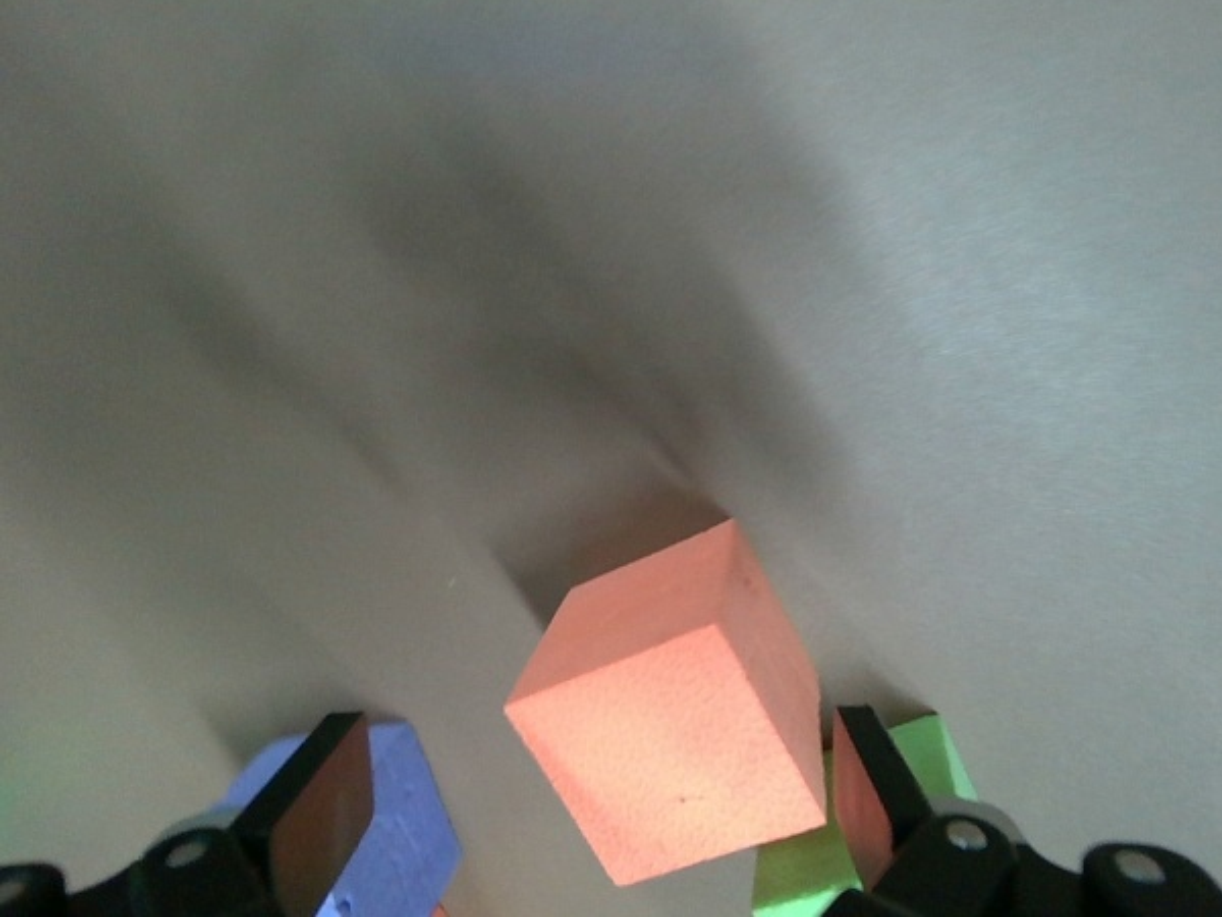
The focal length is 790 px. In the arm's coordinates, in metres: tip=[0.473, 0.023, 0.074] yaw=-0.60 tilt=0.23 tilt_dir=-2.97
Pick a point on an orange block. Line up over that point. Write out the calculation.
Orange block: pixel (671, 724)
Where the gripper would land: (632, 638)
Error right in the picture ≈ 0.011 m
Error up in the picture ≈ -0.019 m
Picture right, in the arm's axes = (cos(yaw), sin(yaw)) = (cos(-0.60), sin(-0.60)) = (0.825, -0.565)
Picture up, in the arm's axes = (-sin(yaw), cos(yaw)) = (0.565, 0.825)
Move = error right × picture right + error up × picture up = 0.011 × (0.825, -0.565) + (-0.019) × (0.565, 0.825) = (-0.002, -0.022) m
New position = tip + move = (0.473, 0.023) + (-0.002, -0.022) = (0.471, 0.001) m
Length of the move = √((-0.002)² + (-0.022)²) = 0.022 m
Lined up to begin with (within 0.02 m)? 0.022 ≥ 0.02, so no
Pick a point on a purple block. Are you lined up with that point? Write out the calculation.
Purple block: pixel (400, 834)
Where the gripper would land: (632, 638)
Error right in the picture ≈ -0.085 m
Error up in the picture ≈ -0.096 m
Picture right, in the arm's axes = (cos(yaw), sin(yaw)) = (cos(-0.60), sin(-0.60)) = (0.825, -0.565)
Picture up, in the arm's axes = (-sin(yaw), cos(yaw)) = (0.565, 0.825)
Move = error right × picture right + error up × picture up = -0.085 × (0.825, -0.565) + (-0.096) × (0.565, 0.825) = (-0.124, -0.031) m
New position = tip + move = (0.473, 0.023) + (-0.124, -0.031) = (0.349, -0.008) m
Length of the move = √((-0.124)² + (-0.031)²) = 0.128 m
Lined up (within 0.02 m)? 0.128 ≥ 0.02, so no
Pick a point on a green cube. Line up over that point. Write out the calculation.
Green cube: pixel (801, 871)
Where the gripper would land: (632, 638)
Error right in the picture ≈ 0.044 m
Error up in the picture ≈ -0.069 m
Picture right, in the arm's axes = (cos(yaw), sin(yaw)) = (cos(-0.60), sin(-0.60)) = (0.825, -0.565)
Picture up, in the arm's axes = (-sin(yaw), cos(yaw)) = (0.565, 0.825)
Move = error right × picture right + error up × picture up = 0.044 × (0.825, -0.565) + (-0.069) × (0.565, 0.825) = (-0.003, -0.082) m
New position = tip + move = (0.473, 0.023) + (-0.003, -0.082) = (0.470, -0.059) m
Length of the move = √((-0.003)² + (-0.082)²) = 0.082 m
Lined up to begin with (within 0.02 m)? 0.082 ≥ 0.02, so no
